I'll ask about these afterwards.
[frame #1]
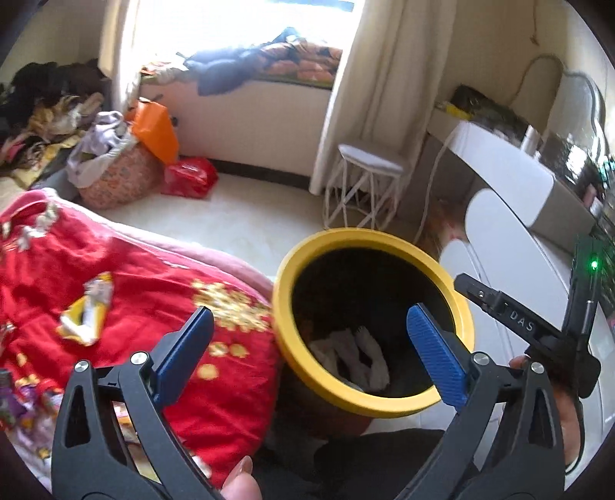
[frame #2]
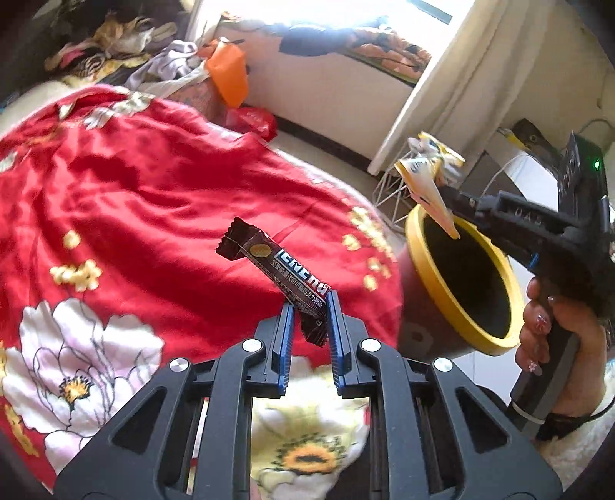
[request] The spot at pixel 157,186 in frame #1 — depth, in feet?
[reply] 4
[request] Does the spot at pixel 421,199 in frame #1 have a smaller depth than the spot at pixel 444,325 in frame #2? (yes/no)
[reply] no
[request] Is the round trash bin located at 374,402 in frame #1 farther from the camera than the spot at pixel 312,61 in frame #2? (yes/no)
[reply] no
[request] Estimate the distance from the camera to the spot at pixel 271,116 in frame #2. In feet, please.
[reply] 4
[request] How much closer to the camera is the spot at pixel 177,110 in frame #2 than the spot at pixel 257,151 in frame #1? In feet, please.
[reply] 4
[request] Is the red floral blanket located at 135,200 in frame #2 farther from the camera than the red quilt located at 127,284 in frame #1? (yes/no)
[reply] no
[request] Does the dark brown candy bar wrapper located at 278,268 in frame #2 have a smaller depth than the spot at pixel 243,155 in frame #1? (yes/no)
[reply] yes
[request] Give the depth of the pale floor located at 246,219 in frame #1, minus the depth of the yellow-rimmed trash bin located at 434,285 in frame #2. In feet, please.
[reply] 3
